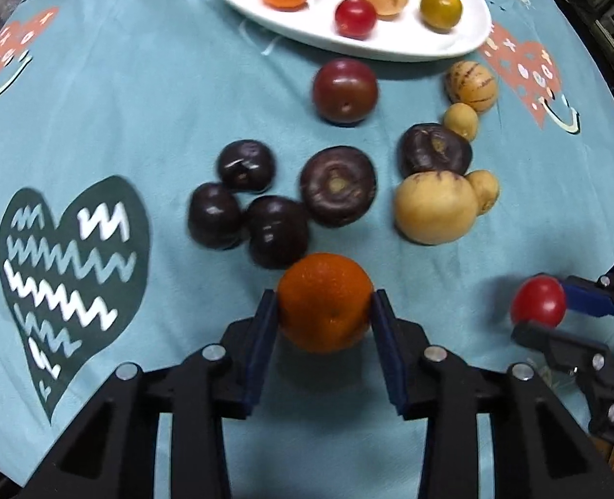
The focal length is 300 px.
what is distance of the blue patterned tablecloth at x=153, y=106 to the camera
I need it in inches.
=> 6.2 inches.
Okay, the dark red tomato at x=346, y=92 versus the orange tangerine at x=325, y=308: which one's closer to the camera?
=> The orange tangerine is closer.
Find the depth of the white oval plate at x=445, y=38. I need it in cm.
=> Estimated at 18.4 centimeters.
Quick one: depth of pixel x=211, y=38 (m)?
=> Around 0.167 meters.
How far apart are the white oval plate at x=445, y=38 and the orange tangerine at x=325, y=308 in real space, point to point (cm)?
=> My estimate is 23.5 centimeters.
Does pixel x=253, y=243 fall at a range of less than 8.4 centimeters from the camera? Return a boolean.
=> False
